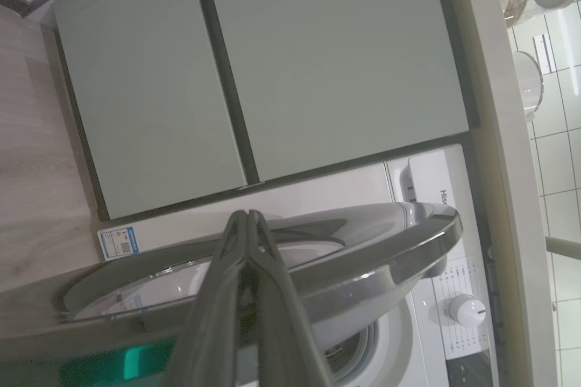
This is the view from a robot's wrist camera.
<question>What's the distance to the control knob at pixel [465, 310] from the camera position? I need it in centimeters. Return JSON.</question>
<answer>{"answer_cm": 45.6}</answer>
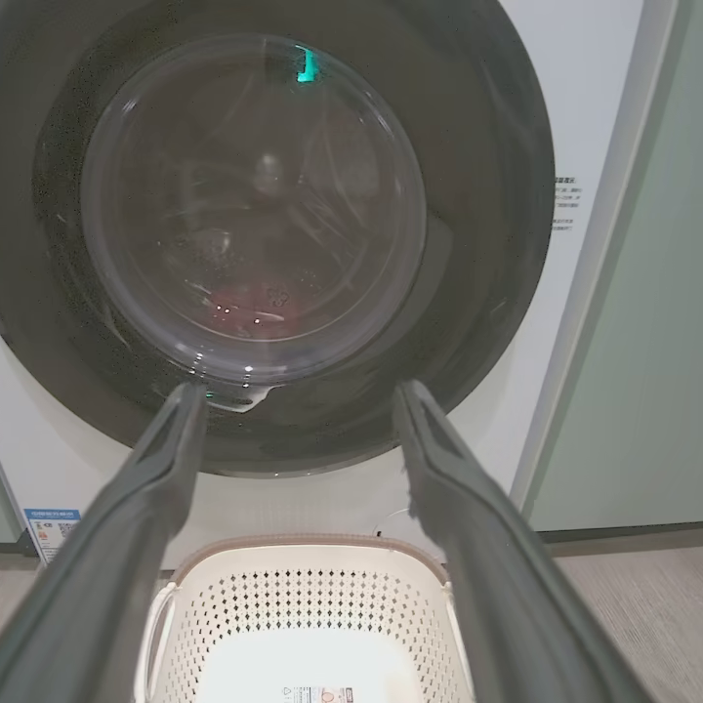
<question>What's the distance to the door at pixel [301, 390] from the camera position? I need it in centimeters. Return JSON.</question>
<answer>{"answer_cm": 47.1}</answer>
